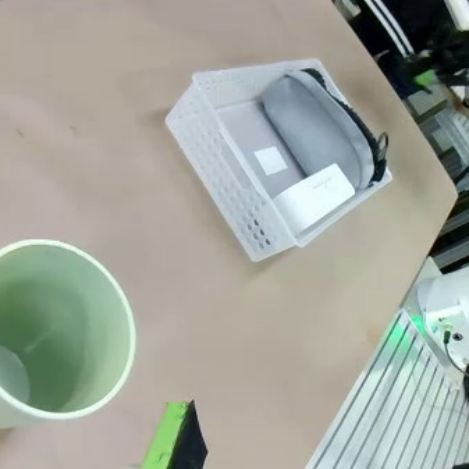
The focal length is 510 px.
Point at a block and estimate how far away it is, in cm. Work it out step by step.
Location: (313, 195)
Endpoints: (303, 179), (326, 216)
Apparent size = √((326 - 303)² + (216 - 179)²) = 44 px
Real size ≈ 4.9 cm
Distance = focal length × real size / apparent size = 510 × 4.9 / 44 = 56.8 cm
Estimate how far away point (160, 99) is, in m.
0.55
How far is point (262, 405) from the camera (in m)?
0.49
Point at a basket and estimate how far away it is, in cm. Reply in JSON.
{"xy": [219, 152], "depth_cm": 51.5}
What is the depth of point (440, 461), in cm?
90.4
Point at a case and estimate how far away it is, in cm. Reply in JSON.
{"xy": [313, 121], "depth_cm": 66.0}
